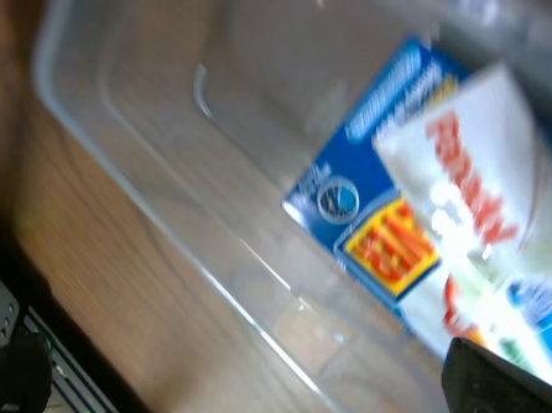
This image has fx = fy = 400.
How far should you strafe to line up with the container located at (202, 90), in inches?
About 1.2 in left.
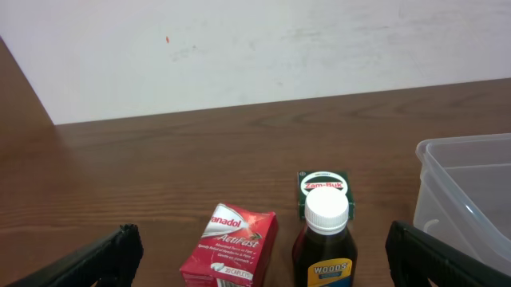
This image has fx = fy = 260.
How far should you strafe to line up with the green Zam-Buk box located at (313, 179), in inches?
About 2.8 in right.
